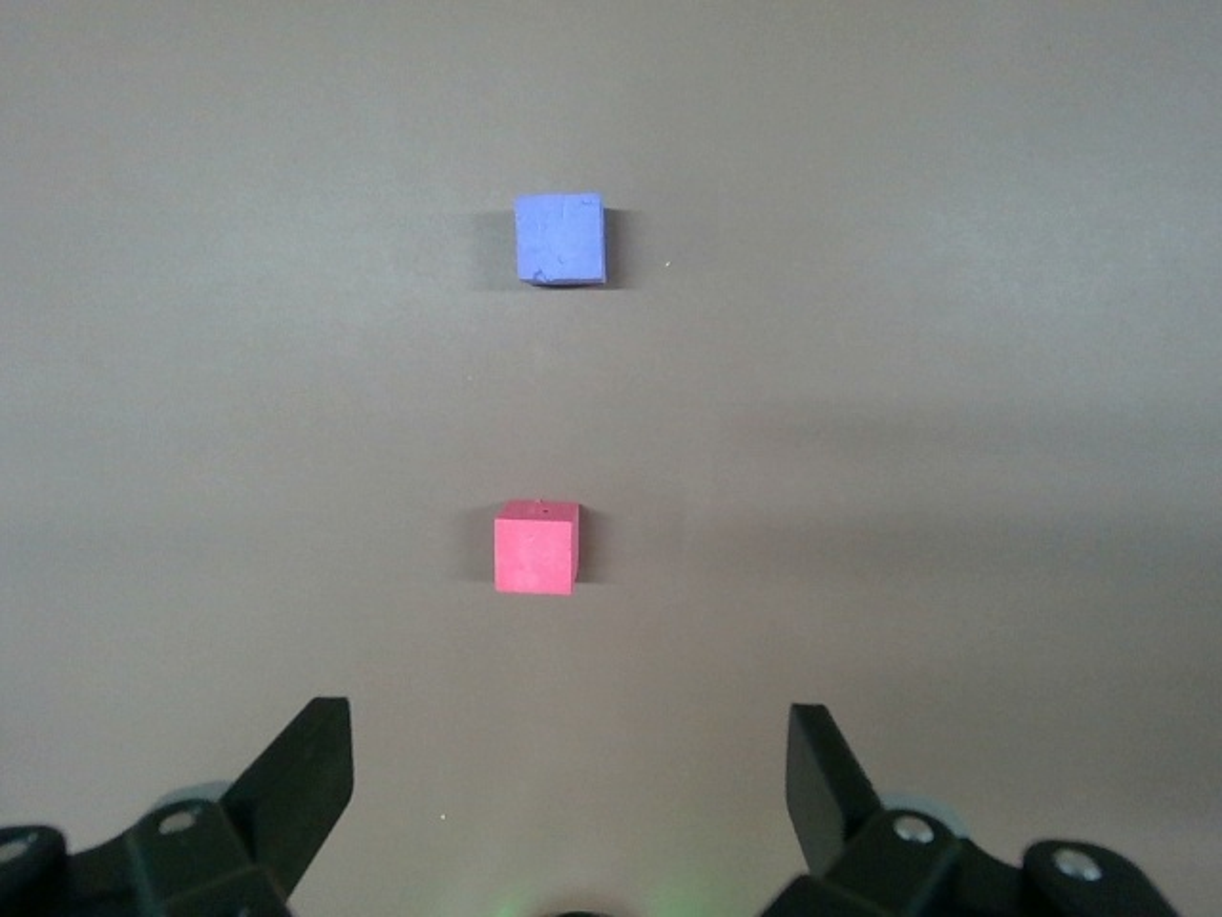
Is the red-pink cube near (537, 549) more than 3 centimeters in width? True or false? -> true
As seen in the frame, should the purple-blue cube near (562, 239) be carried up or down to reach the red-pink cube near (537, 549)? -> down
